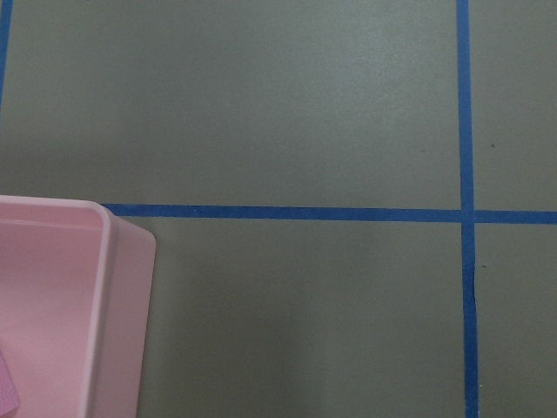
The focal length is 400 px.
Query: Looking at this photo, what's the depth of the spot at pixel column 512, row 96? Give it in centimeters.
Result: 32.7 centimeters
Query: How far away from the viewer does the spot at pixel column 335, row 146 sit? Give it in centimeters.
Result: 32.9 centimeters
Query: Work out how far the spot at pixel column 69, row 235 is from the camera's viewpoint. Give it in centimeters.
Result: 32.7 centimeters
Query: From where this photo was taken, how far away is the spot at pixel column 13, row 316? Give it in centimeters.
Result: 32.2 centimeters
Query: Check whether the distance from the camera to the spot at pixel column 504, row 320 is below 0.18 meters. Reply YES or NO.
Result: NO
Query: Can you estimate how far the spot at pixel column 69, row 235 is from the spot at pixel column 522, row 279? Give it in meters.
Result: 0.361 meters
